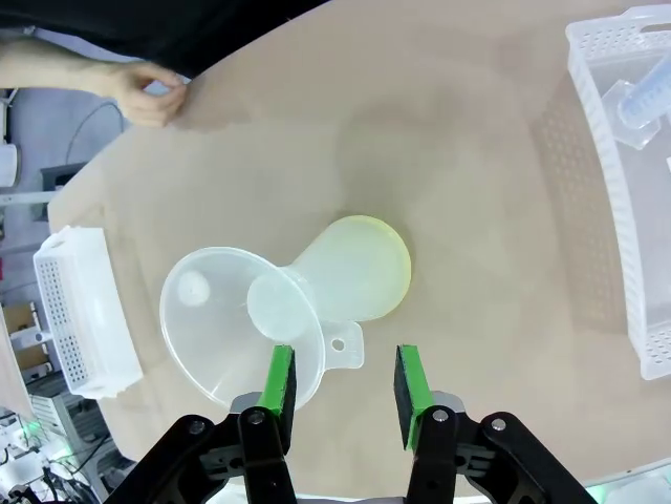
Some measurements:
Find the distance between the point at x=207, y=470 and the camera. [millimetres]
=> 91
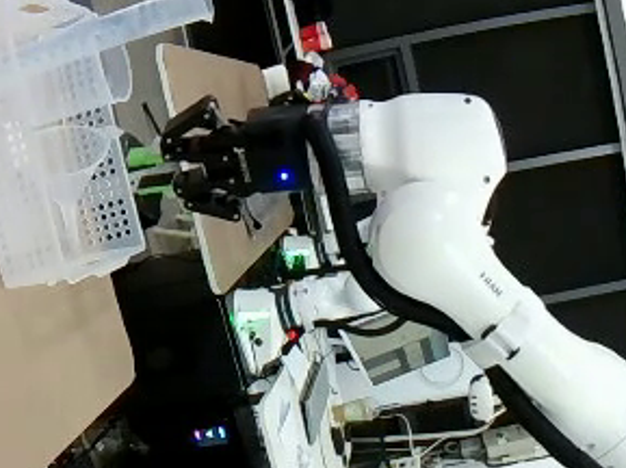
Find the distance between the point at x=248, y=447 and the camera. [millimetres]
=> 2644
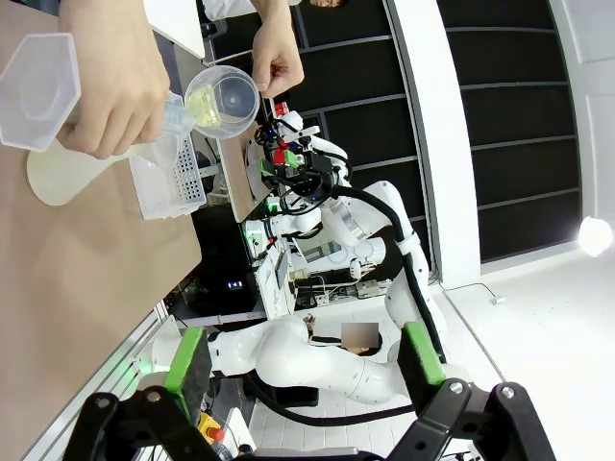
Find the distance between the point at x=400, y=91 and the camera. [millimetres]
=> 4531
